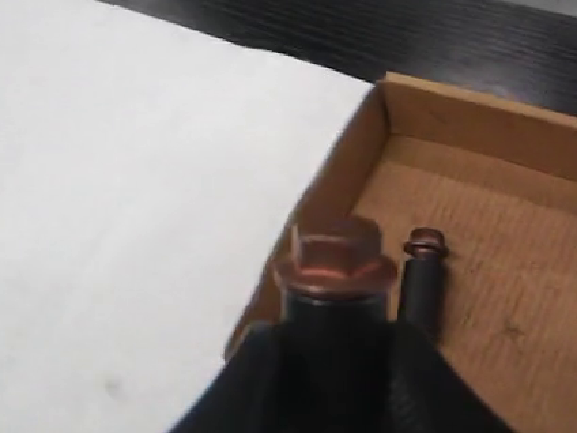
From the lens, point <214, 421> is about 8.6 centimeters away.
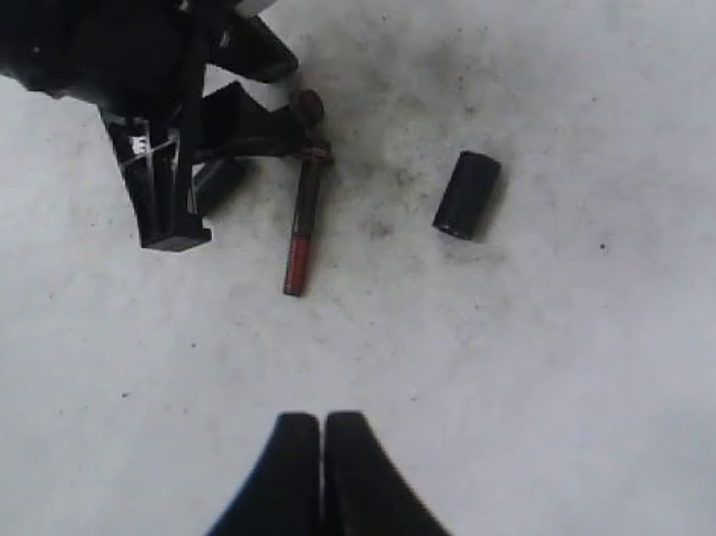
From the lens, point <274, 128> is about 32.5 centimeters away.
